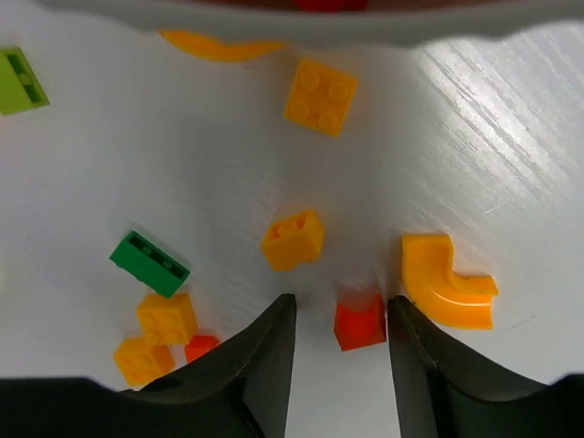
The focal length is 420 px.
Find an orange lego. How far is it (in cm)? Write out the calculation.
Pixel: (323, 91)
Endpoints: (309, 127), (330, 68)
Apparent size = √((330 − 309)² + (127 − 68)²) = 63 px
Physical size ≈ 1.6 cm
Depth = focal length × physical size / apparent size = 420 × 1.6 / 63 = 10.7 cm
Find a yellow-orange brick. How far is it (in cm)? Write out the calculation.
Pixel: (166, 318)
Endpoints: (139, 319), (195, 319)
Apparent size = 195 − 139 = 56 px
Physical size ≈ 1.9 cm
Depth = focal length × physical size / apparent size = 420 × 1.9 / 56 = 14.2 cm
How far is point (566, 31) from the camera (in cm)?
10.8
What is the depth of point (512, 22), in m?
0.11
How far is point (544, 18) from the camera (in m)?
0.11
